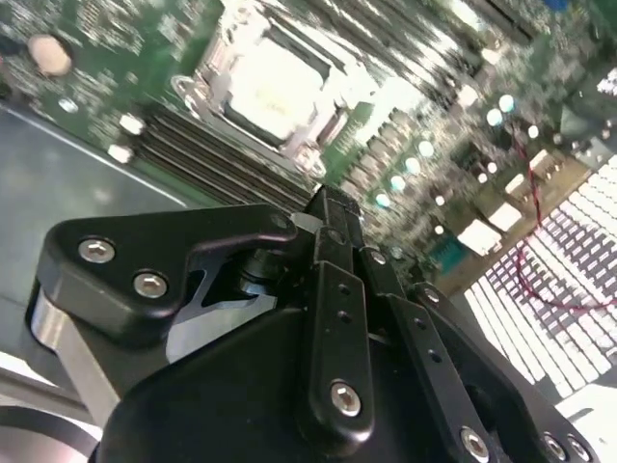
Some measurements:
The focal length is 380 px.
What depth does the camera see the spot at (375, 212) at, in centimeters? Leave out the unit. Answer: 26
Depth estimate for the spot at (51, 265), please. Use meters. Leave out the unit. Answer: 0.07
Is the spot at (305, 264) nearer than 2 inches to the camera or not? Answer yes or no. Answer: no
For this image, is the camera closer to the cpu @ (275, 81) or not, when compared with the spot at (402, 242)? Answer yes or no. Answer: yes
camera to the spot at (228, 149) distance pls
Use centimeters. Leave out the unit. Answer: 24
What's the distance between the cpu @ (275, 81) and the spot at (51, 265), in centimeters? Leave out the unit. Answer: 17
